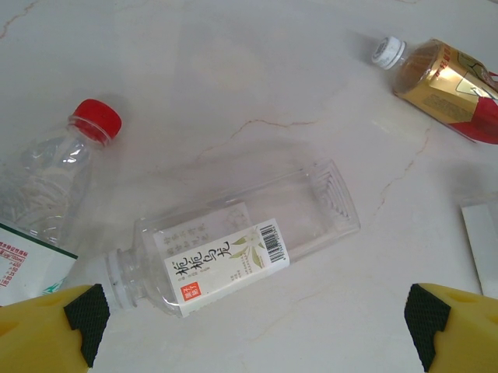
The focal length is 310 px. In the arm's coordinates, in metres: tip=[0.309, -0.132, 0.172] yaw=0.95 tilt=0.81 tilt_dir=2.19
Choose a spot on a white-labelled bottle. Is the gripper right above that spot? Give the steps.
White-labelled bottle: pixel (234, 249)
Spot straight below the gripper: (198, 292)
Offset right in the picture ≈ 0.022 m
Offset up in the picture ≈ 0.027 m
Picture right, in the arm's axes = (cos(yaw), sin(yaw)) = (cos(0.95), sin(0.95)) = (0.582, 0.813)
Picture up, in the arm's axes = (-sin(yaw), cos(yaw)) = (-0.813, 0.582)
Move = offset right * picture right + offset up * picture up = 0.022 * (0.582, 0.813) + 0.027 * (-0.813, 0.582) = (-0.009, 0.034) m
New position = tip + move = (0.309, -0.132) + (-0.009, 0.034) = (0.300, -0.098) m
Length of the move = sqrt((-0.009)^2 + 0.034^2) = 0.035 m
Lined up (within 0.02 m)? 0.035 >= 0.02, so no
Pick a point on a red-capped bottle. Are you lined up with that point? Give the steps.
Red-capped bottle: pixel (49, 177)
Spot straight below the gripper: (198, 292)
Offset right in the picture ≈ -0.108 m
Offset up in the picture ≈ 0.082 m
Picture right, in the arm's axes = (cos(yaw), sin(yaw)) = (cos(0.95), sin(0.95)) = (0.582, 0.813)
Picture up, in the arm's axes = (-sin(yaw), cos(yaw)) = (-0.813, 0.582)
Move = offset right * picture right + offset up * picture up = -0.108 * (0.582, 0.813) + 0.082 * (-0.813, 0.582) = (-0.130, -0.040) m
New position = tip + move = (0.309, -0.132) + (-0.130, -0.040) = (0.179, -0.172) m
Length of the move = sqrt((-0.130)^2 + (-0.040)^2) = 0.136 m
Lined up (within 0.02 m)? 0.136 >= 0.02, so no
